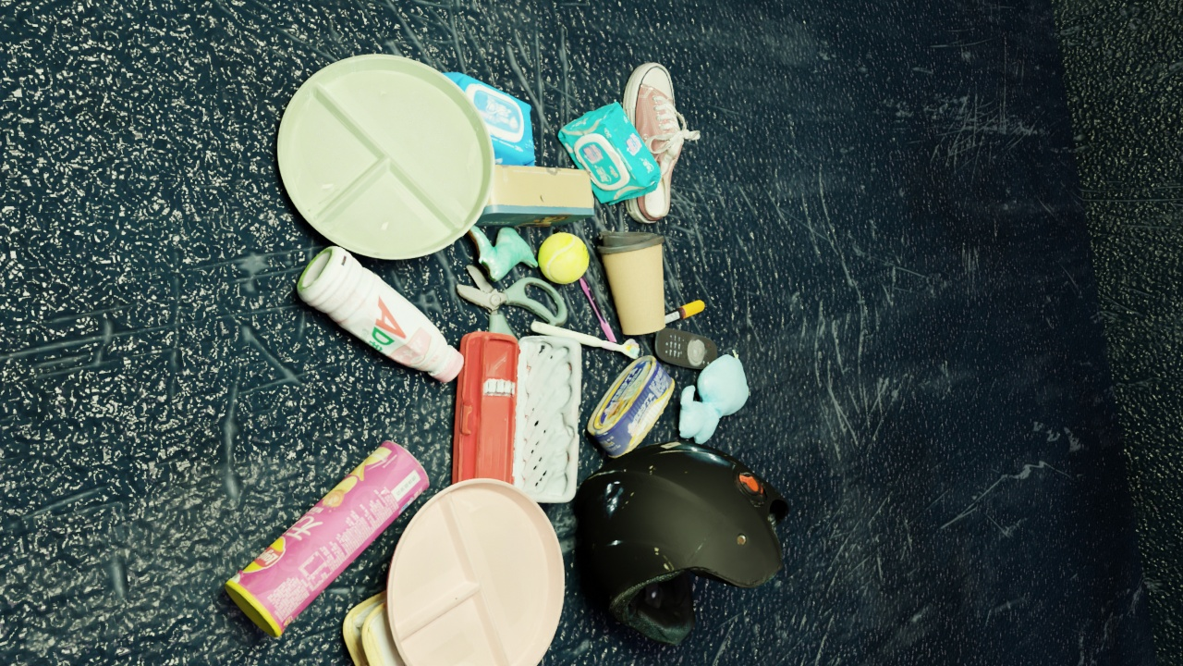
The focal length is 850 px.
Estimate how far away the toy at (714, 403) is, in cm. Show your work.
Opposite edges: (678, 431), (743, 368)
Real size across the view ≈ 13.5 cm
Size in the image = √((743 − 678)² + (431 − 368)²) = 91 px
Distance = focal length × real size ÷ size in the image = 850 × 13.5 ÷ 91 = 126.1 cm
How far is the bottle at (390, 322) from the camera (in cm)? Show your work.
Opposite edges: (307, 263), (462, 367)
Real size across the view ≈ 20.3 cm
Size in the image = √((462 − 307)² + (367 − 263)²) = 187 px
Distance = focal length × real size ÷ size in the image = 850 × 20.3 ÷ 187 = 92.3 cm
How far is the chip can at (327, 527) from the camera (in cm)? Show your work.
Opposite edges: (409, 452), (246, 615)
Real size across the view ≈ 23.3 cm
Size in the image = √((409 − 246)² + (615 − 452)²) = 231 px
Distance = focal length × real size ÷ size in the image = 850 × 23.3 ÷ 231 = 85.7 cm
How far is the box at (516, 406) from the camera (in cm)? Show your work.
Opposite edges: (539, 336), (539, 503)
Real size across the view ≈ 19.9 cm
Size in the image = 503 − 336 = 167 px
Distance = focal length × real size ÷ size in the image = 850 × 19.9 ÷ 167 = 101.3 cm
